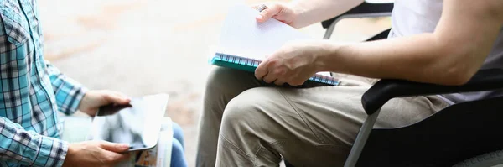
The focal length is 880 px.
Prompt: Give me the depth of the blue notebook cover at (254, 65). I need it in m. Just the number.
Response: 1.455

